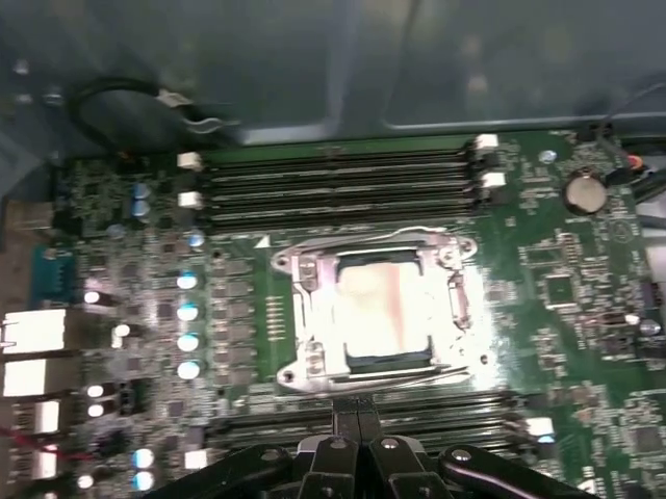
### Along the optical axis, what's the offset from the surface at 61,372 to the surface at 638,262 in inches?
1.4

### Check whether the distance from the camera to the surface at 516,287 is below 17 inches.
yep

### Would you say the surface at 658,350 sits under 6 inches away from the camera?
nope

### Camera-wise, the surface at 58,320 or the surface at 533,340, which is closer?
surface at 58,320

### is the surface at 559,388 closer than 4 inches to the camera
nope

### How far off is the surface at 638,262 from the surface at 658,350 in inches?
1.8

